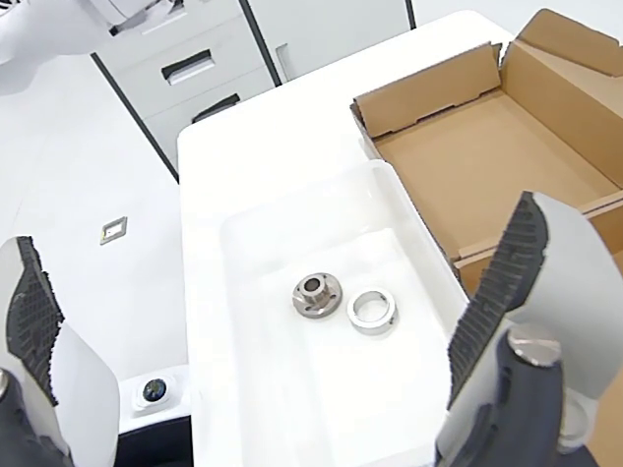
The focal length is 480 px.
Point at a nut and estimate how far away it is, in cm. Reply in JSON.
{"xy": [318, 294], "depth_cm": 50.6}
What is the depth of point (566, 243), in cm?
8.2
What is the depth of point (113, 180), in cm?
223.4
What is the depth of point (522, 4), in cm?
207.4
